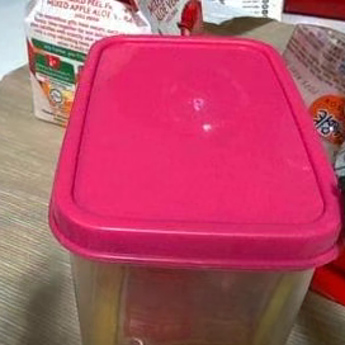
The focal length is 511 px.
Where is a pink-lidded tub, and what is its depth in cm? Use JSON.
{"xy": [198, 209], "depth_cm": 10.3}
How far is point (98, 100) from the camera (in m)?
0.14
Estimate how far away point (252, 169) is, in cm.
11.3
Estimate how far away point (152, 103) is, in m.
0.14
